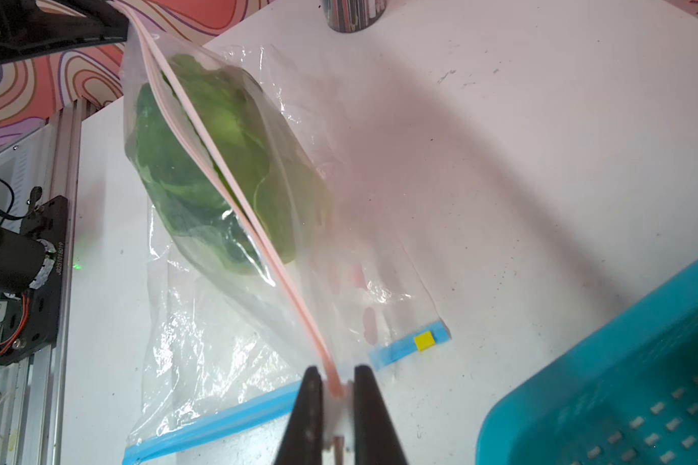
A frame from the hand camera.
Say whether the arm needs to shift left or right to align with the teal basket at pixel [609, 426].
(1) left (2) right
(2)
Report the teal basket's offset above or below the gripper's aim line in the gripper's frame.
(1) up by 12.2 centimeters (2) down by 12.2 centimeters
(2)
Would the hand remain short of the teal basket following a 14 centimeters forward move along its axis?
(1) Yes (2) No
(2)
